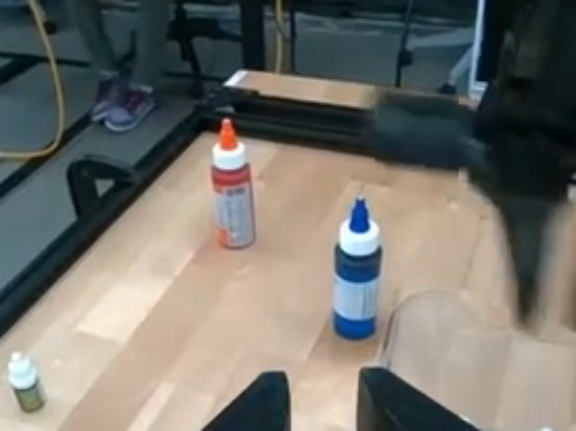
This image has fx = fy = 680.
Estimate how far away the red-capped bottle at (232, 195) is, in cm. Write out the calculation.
Real span ≈ 11.8 cm
Edges: (227, 120), (237, 247)
Span in pixels = sqrt((237 - 227)^2 + (247 - 120)^2) = 127 px
Depth = focal length * real span / span in pixels = 680 * 11.8 / 127 = 63.2 cm
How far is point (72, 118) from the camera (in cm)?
280.2
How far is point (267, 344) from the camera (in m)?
0.548
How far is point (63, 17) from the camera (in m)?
3.567
